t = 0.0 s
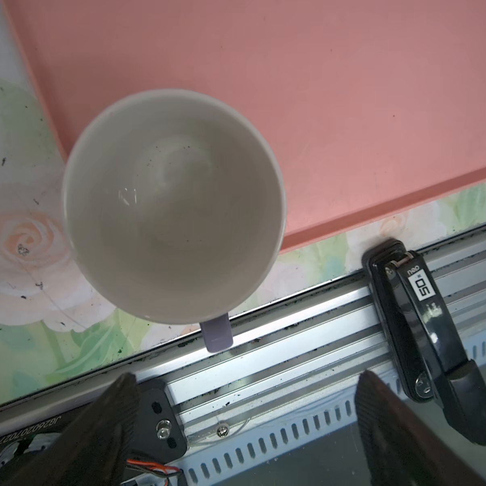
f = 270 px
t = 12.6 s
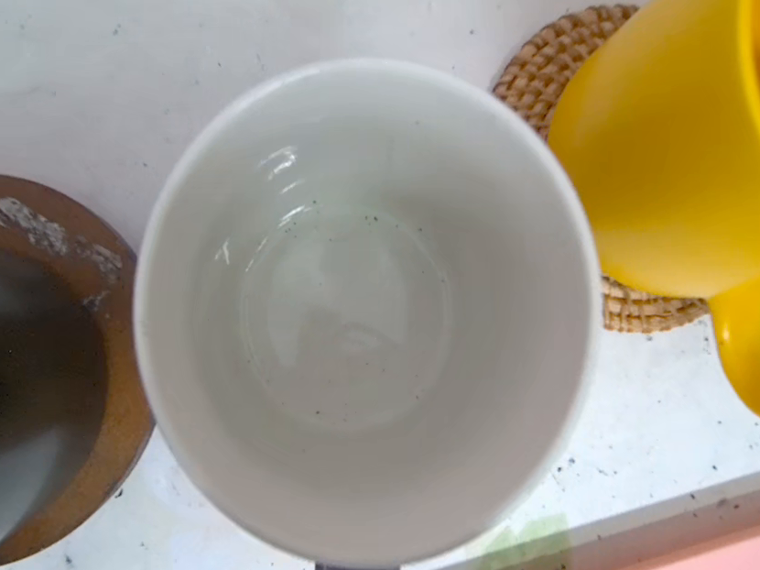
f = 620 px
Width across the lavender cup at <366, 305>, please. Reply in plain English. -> It's about 85 mm across.
